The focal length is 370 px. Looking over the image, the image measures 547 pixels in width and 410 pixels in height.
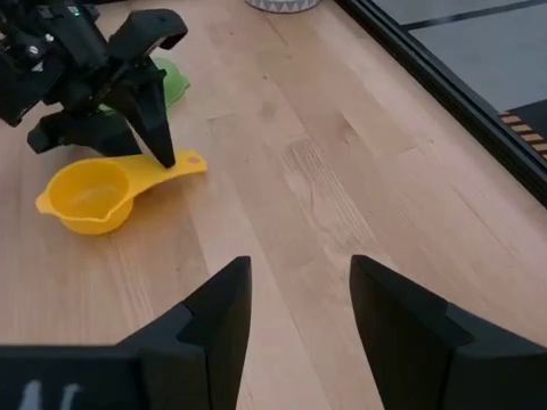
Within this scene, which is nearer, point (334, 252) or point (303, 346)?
point (303, 346)

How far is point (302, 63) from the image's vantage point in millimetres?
457

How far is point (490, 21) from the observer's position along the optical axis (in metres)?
2.165

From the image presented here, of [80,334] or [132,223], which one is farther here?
[132,223]

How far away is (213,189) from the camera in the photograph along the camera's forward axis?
0.335 meters

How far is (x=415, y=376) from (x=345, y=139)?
32.8 cm

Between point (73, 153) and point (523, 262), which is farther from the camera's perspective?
point (73, 153)

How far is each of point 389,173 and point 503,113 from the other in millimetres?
1649

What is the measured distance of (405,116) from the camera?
0.401 meters

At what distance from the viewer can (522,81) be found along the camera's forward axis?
182.4cm

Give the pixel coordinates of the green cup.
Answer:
(169, 79)

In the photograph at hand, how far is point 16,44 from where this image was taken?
0.770ft

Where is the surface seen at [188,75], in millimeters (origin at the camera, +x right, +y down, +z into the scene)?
(-101, -154, 437)

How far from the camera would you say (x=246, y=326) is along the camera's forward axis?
9.2 cm

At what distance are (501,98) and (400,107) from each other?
1667mm

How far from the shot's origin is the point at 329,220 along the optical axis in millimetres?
319

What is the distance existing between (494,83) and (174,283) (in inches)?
79.27

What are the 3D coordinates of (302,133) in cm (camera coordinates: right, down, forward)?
(3.0, -7.3, 38.2)
